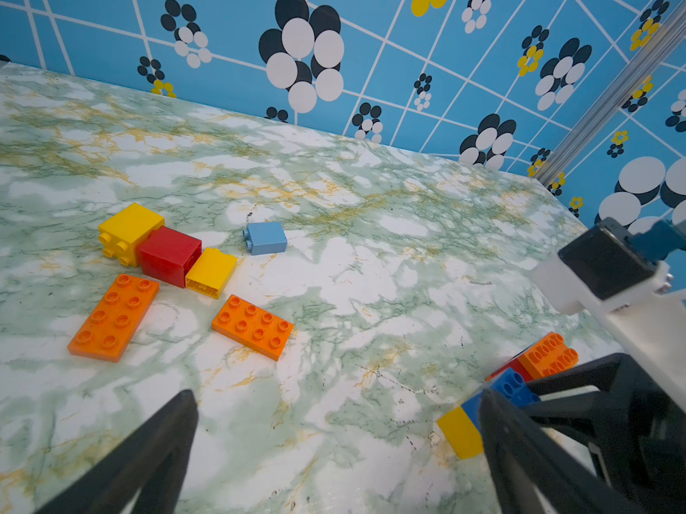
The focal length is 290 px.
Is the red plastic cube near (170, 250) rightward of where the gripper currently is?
Nope.

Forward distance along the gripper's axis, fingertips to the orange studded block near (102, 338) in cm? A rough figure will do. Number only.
9

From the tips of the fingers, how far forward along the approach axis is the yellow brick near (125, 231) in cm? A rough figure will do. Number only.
17

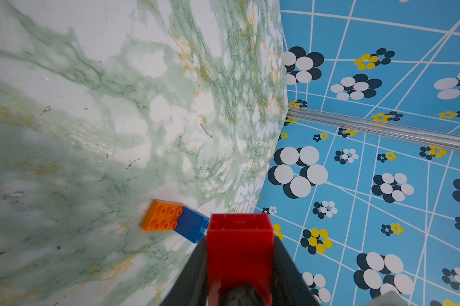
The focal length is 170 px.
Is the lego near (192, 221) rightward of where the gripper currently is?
Nope.

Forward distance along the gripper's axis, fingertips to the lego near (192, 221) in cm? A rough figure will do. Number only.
11

